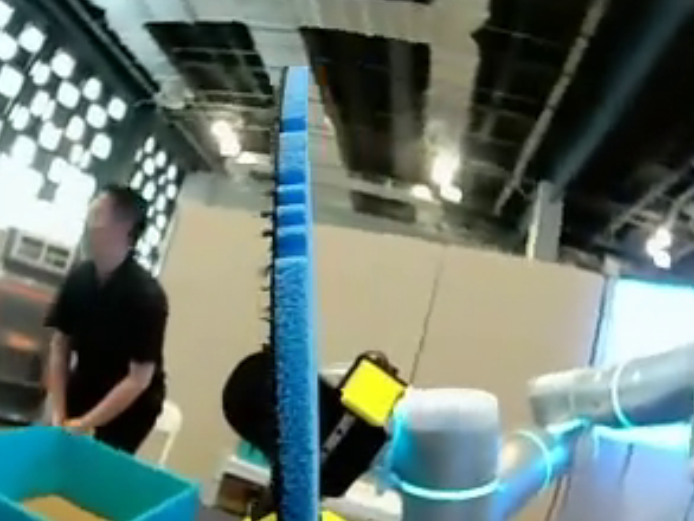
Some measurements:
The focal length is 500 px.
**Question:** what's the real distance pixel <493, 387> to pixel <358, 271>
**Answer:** 0.89 m

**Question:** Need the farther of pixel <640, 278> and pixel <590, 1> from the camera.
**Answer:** pixel <590, 1>

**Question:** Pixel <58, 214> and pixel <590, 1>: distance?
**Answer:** 7.30 m

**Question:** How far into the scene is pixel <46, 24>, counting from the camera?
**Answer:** 5.91 m

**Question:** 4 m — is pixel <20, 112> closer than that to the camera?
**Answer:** no

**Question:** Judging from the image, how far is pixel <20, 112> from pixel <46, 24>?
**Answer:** 1.45 m

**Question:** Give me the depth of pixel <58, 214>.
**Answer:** 6.58 m

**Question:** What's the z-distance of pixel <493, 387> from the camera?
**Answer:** 2.21 m

